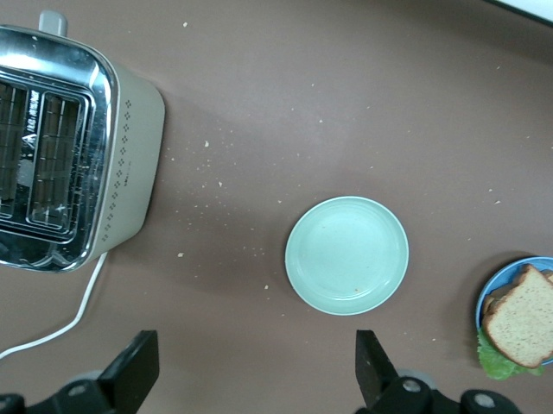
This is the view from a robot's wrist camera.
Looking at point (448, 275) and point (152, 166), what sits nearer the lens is point (152, 166).
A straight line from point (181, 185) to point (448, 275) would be 473 mm long.
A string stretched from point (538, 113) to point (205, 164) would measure 537 mm.
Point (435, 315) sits 581 mm from the camera.
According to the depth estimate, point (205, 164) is 526 mm from the camera.
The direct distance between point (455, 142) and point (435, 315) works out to 296 mm.
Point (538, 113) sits 530 mm from the camera.
